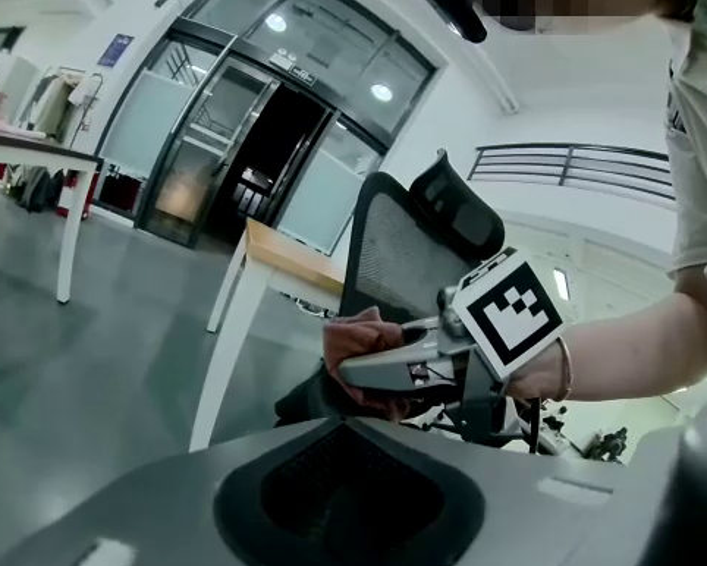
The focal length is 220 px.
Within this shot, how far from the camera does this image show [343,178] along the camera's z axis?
301.5cm

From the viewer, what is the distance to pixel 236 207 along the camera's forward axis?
2618 mm

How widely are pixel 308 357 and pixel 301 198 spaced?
2.13 m

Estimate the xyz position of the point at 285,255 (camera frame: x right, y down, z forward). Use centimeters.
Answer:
(-12.5, -5.2, 40.1)

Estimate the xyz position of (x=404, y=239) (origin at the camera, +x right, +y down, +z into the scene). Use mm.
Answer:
(108, -93, 471)

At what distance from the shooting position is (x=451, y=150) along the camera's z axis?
3.15 meters

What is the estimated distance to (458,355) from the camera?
151 mm

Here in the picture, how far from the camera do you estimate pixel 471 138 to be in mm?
3216

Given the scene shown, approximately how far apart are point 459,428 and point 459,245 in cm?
50.6

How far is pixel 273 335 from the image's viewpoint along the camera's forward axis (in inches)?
63.59

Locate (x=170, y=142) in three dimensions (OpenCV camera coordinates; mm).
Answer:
(-2039, -1687, 1916)

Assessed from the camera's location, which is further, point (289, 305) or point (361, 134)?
point (361, 134)

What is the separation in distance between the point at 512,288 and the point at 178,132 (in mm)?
3300

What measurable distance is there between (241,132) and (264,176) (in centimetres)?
61.3

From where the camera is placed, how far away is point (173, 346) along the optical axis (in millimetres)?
908

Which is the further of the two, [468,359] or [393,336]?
[393,336]

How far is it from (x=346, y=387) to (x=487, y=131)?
15.777 feet

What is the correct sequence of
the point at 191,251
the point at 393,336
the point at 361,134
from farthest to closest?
1. the point at 361,134
2. the point at 191,251
3. the point at 393,336

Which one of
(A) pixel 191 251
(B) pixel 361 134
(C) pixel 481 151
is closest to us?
(A) pixel 191 251

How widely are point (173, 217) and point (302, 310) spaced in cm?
196.9

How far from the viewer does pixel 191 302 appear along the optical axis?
4.497 feet

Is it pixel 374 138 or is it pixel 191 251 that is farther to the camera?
pixel 374 138

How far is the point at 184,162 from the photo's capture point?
6.849 ft
